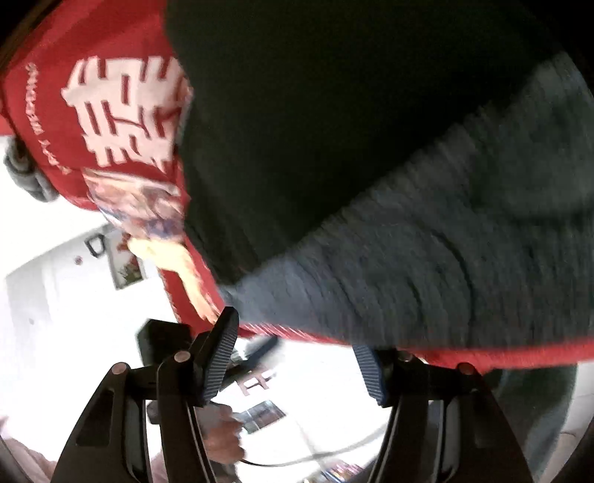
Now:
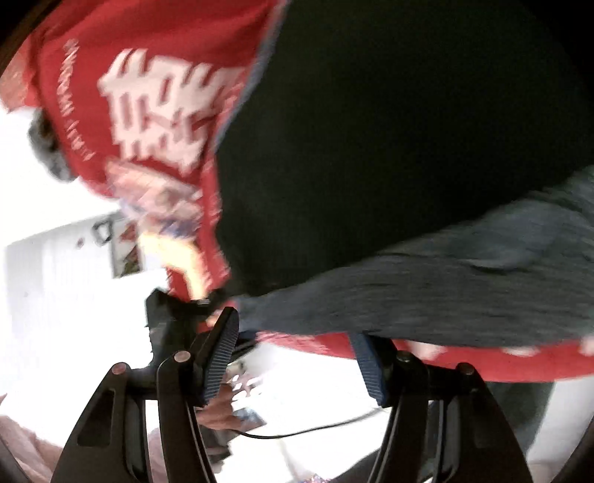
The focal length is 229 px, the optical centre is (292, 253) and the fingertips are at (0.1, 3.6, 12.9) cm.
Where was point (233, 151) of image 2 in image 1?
[191, 140]
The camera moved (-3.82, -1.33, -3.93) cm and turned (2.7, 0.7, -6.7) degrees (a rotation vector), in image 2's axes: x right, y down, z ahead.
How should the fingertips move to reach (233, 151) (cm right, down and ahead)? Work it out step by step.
Match in image 1: (191, 140)
Lens distortion: too large to triangulate
Depth by eye ≈ 29.9 cm
Right of the camera ≈ -8.5 cm
Down from the camera ≈ -14.7 cm
From the fingertips = (right, down, depth) - fingertips = (-8.5, -14.7, 29.9) - (0.1, 3.6, 12.9) = (-8.6, -18.3, 17.0) cm
If I closed now, would that point be between the fingertips? no
